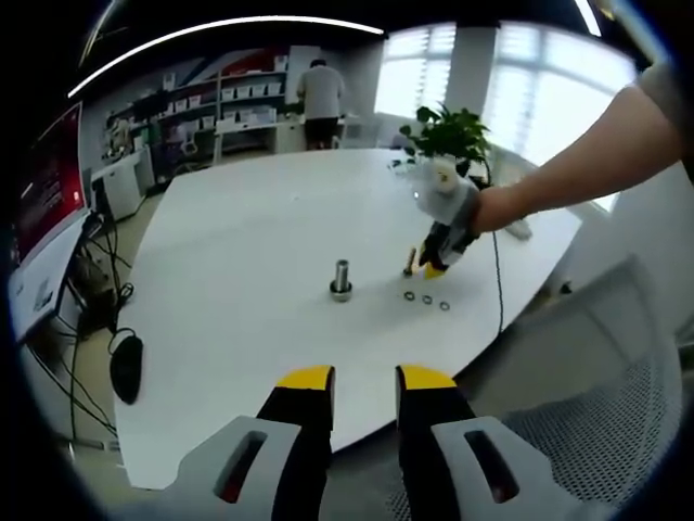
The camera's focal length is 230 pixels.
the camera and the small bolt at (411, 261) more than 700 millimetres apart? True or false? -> false
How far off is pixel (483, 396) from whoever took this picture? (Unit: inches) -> ~10.5 inches
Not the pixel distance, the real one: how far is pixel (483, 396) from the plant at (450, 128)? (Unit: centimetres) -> ~94.8 centimetres
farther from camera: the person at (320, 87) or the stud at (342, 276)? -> the person
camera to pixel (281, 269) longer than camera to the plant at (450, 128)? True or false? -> false
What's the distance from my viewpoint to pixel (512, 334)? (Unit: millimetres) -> ~348 millimetres
